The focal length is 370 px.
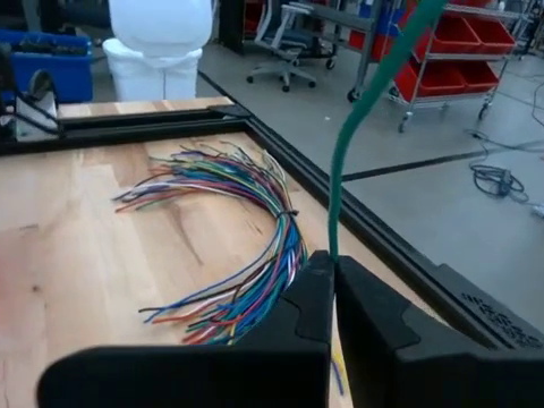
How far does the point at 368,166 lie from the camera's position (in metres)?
2.311

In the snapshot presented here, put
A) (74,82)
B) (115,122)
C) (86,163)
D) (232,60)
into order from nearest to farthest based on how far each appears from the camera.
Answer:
(86,163), (115,122), (74,82), (232,60)

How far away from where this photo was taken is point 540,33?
16.165 ft

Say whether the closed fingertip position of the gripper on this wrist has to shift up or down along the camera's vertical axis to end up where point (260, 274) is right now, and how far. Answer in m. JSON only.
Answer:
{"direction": "down", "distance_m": 0.049}

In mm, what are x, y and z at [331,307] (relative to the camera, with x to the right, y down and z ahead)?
(12, 20, 72)

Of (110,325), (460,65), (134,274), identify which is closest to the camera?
(110,325)

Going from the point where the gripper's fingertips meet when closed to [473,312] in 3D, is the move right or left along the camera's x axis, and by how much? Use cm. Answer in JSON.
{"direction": "right", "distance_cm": 16.7}

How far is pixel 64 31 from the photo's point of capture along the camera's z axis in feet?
8.748

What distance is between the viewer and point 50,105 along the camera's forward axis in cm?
61.2

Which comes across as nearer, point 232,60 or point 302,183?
point 302,183

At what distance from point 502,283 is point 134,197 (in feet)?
5.216

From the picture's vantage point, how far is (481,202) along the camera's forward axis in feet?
6.760

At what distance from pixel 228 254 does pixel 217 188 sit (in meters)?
0.124

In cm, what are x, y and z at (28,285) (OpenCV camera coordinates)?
(-21.2, 7.1, 33.5)

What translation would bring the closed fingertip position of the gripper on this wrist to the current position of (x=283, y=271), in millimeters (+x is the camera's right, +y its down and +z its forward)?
(-7, 45, 242)

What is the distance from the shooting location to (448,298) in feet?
1.108

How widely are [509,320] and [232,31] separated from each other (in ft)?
14.203

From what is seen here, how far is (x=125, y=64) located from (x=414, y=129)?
2224 millimetres

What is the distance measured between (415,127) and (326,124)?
0.800 metres

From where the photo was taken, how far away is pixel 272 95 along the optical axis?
3.301 meters

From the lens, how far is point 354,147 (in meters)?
2.527

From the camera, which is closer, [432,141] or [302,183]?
[302,183]

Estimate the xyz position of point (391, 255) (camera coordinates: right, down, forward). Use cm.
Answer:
(13.0, 5.6, 38.8)

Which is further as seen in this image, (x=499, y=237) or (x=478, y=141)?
(x=478, y=141)

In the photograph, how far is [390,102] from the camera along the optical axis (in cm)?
347.7

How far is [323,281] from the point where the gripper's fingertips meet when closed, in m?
0.026

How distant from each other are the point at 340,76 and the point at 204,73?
4.959 ft
